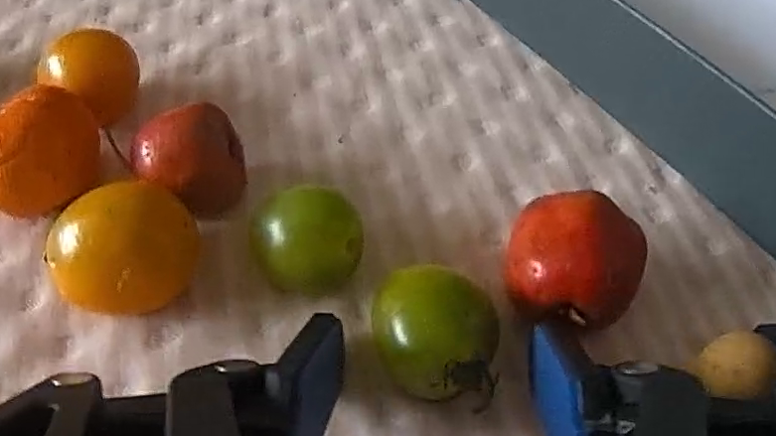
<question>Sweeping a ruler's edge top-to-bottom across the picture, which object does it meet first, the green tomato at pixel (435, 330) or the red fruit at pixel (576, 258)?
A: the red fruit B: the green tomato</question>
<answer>A</answer>
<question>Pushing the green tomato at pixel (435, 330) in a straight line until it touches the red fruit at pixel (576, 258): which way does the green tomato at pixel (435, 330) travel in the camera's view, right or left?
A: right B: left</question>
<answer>A</answer>
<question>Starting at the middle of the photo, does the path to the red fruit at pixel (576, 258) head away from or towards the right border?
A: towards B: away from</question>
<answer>A</answer>
